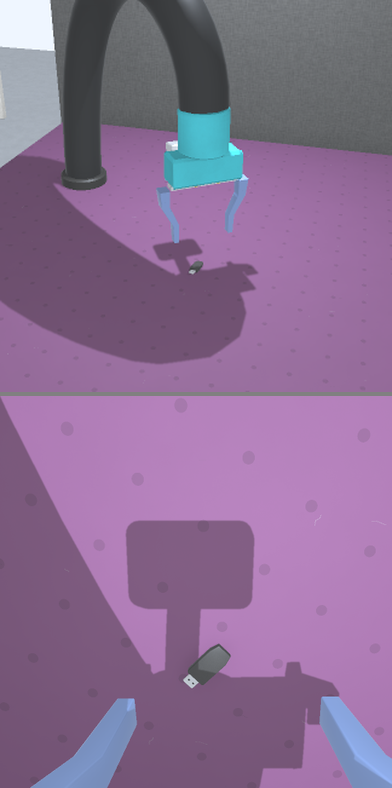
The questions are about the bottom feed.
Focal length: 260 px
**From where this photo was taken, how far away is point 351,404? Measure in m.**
0.125 m.

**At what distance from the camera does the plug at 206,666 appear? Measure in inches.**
6.3 in.

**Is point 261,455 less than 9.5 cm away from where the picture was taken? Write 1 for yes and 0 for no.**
0

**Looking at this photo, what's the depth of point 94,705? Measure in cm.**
18.0 cm.

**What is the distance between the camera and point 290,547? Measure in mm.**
144 mm.

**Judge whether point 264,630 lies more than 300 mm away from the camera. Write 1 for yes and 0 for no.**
0

